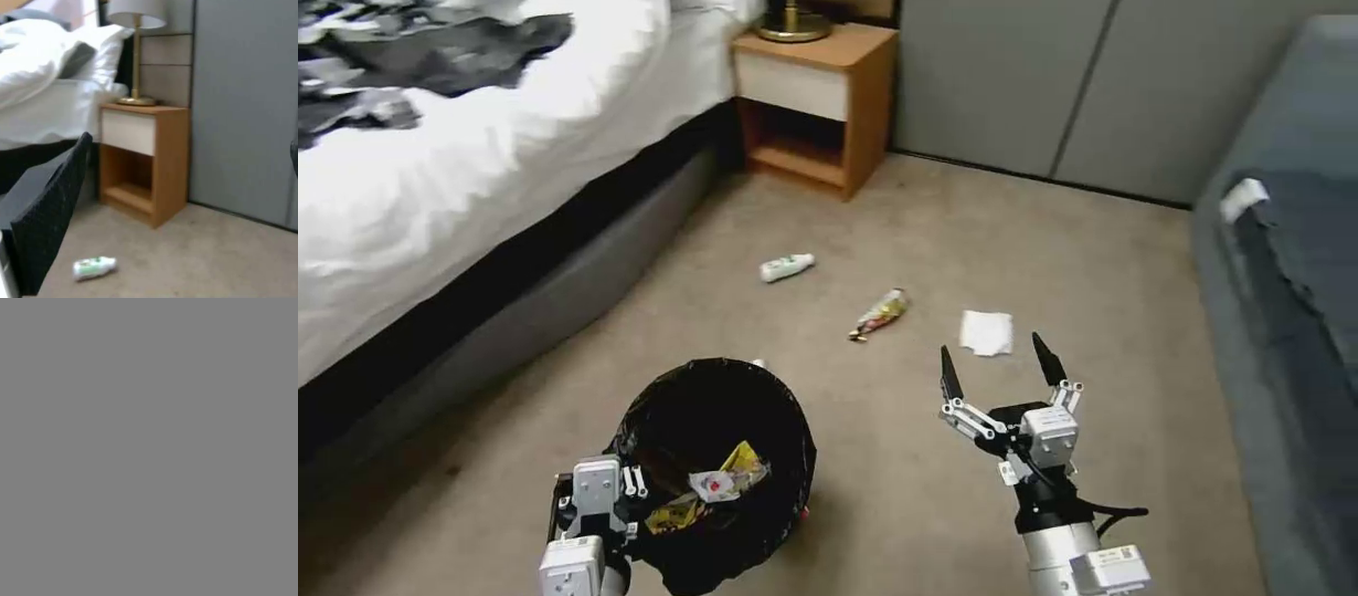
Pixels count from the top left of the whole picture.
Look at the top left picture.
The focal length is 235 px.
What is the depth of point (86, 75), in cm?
122.6
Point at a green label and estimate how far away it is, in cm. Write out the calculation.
Location: (94, 267)
Opposite edges: (78, 267), (98, 264)
Apparent span = sqrt((98 - 78)^2 + (267 - 264)^2) = 20 px
True span: about 6.5 cm
Distance from the camera = focal length * true span / apparent span = 235 * 6.5 / 20 = 76.4 cm
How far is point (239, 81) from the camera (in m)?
1.182
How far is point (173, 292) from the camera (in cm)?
76.3
